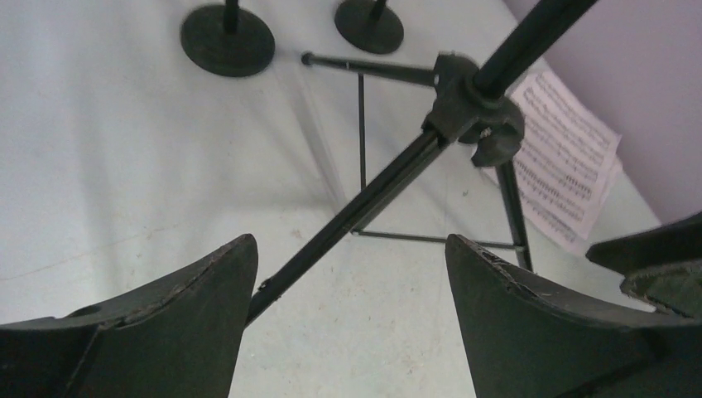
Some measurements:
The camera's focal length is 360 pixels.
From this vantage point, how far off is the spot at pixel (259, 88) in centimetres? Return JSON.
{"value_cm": 44.1}

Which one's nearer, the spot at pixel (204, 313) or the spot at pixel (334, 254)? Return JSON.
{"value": "spot at pixel (204, 313)"}

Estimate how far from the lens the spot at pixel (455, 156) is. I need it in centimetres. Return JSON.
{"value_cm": 50.5}

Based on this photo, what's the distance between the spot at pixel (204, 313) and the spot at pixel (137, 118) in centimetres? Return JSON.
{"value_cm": 35.1}

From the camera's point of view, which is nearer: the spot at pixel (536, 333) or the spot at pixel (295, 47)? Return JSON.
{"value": "spot at pixel (536, 333)"}

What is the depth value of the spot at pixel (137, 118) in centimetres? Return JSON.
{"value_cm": 37.1}

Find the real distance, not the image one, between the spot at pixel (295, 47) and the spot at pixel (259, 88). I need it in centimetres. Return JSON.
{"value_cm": 9.4}

